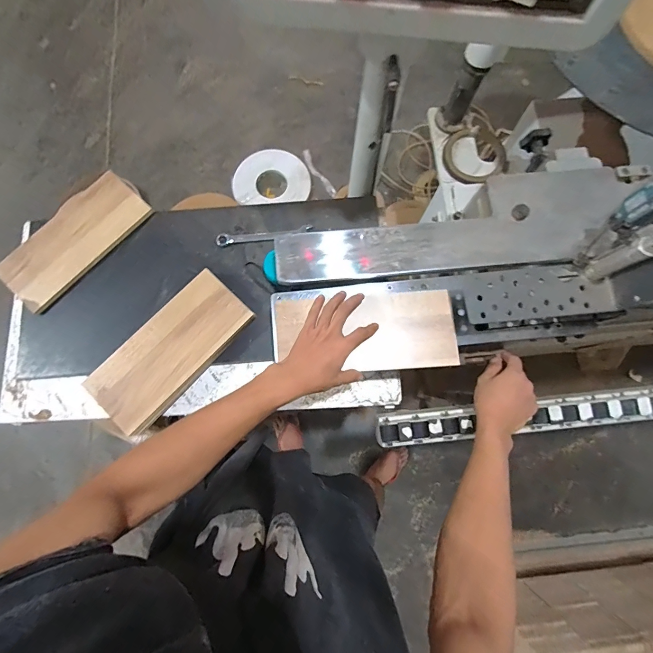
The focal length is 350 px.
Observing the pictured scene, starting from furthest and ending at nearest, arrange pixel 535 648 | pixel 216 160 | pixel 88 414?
pixel 216 160, pixel 535 648, pixel 88 414

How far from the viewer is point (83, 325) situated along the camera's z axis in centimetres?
66.4

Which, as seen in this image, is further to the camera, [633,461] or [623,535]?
[633,461]

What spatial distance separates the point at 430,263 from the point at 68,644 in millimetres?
581

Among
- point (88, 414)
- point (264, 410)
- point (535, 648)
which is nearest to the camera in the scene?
point (264, 410)

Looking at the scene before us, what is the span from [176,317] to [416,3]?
0.56 meters

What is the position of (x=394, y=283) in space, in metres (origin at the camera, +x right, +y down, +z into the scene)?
(0.121, -0.077, 0.613)

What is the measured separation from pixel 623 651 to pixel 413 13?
1.26 meters

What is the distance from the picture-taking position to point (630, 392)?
587mm

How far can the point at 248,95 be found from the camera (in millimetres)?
1838

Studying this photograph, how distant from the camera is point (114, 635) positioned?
0.19 m

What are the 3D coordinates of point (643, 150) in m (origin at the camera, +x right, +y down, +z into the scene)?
(0.847, -0.471, 0.924)

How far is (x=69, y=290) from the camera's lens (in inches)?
26.63

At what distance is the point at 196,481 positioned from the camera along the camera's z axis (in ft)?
1.39

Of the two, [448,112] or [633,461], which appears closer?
[448,112]

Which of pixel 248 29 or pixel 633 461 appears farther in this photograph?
pixel 248 29

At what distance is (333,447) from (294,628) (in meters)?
1.20

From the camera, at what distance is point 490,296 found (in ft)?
1.75

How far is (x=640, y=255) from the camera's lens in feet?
1.47

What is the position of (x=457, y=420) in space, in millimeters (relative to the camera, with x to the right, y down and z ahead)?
(214, 154, 565)

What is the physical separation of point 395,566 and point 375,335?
3.759 feet

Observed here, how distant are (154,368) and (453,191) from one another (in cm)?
87.9

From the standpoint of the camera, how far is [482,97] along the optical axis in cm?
186.3
